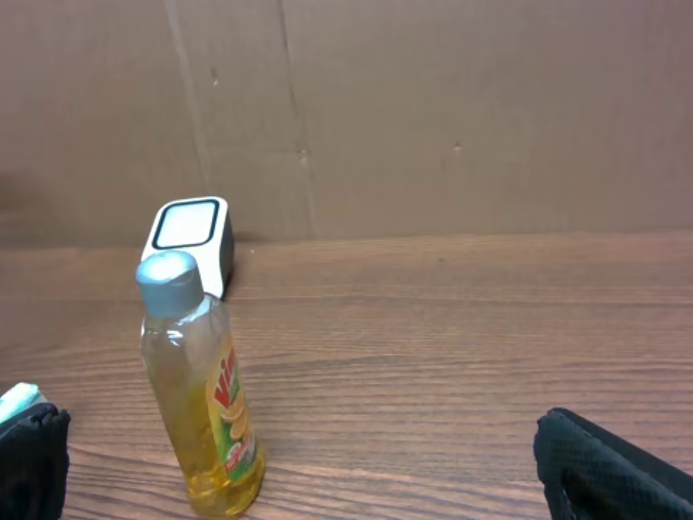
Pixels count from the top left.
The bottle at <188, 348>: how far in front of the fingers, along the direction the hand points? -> 12.8 centimetres forward.
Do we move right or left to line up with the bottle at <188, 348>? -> Left, I think.
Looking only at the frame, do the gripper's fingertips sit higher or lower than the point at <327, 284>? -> The gripper's fingertips are lower in the frame.
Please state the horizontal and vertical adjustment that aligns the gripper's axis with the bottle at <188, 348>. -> Go 6.5 centimetres left and 7.2 centimetres down.
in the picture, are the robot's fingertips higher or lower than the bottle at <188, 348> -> The robot's fingertips are lower in the picture.
